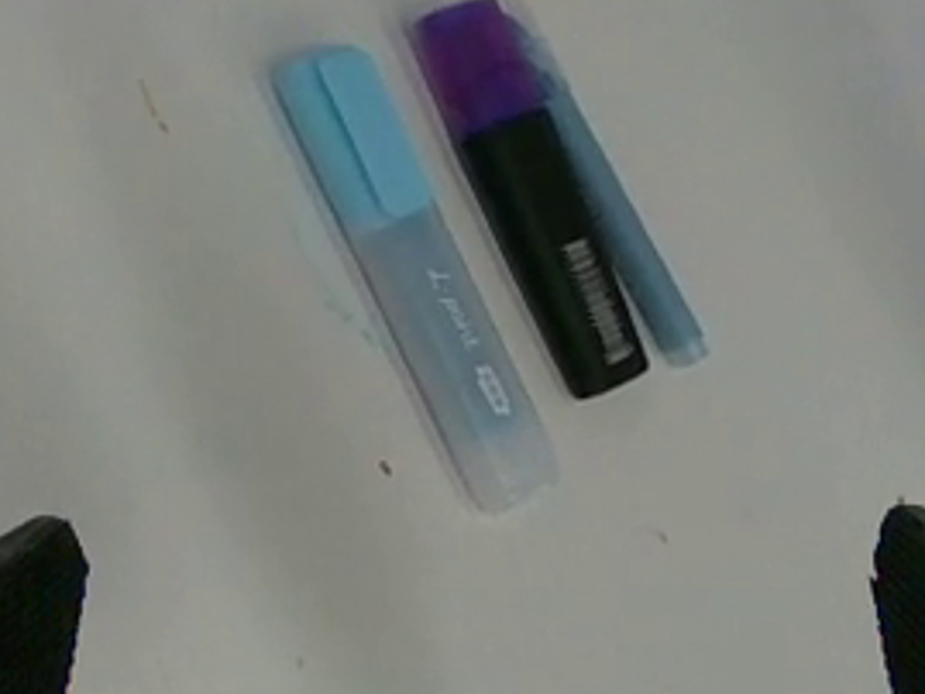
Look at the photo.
Prompt: So how long's the light blue cap at (338, 108)? Measure in cm.
Response: about 4.6 cm

Prompt: How far does the camera sit from the light blue cap at (338, 108)? Measure in cm.
Response: about 31.3 cm

Prompt: How wide must the gripper open to fit around the light blue cap at (338, 108)? Measure in cm.
Response: about 2.3 cm

